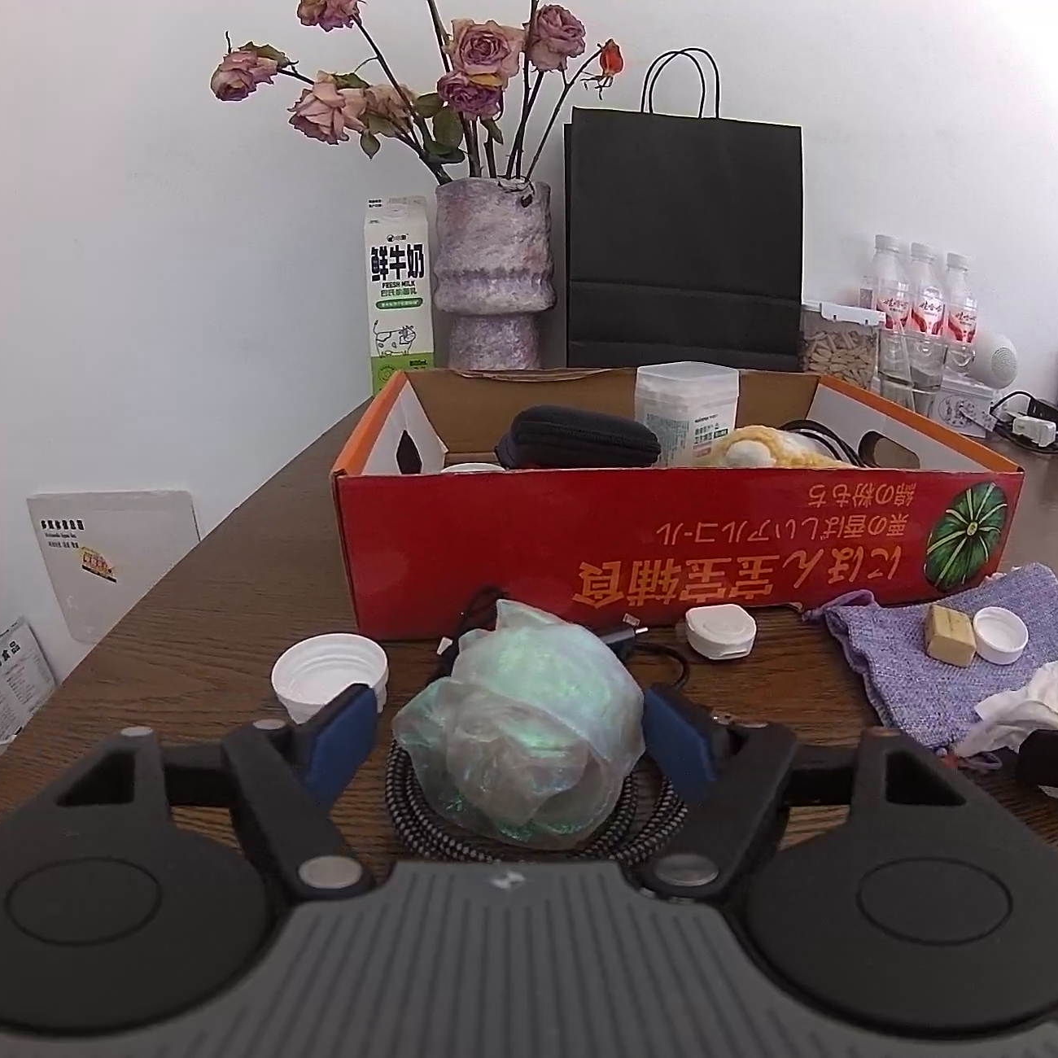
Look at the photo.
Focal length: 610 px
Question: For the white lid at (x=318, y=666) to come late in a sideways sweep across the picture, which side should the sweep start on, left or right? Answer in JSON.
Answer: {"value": "right"}

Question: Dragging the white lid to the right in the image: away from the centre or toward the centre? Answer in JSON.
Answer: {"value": "toward the centre"}

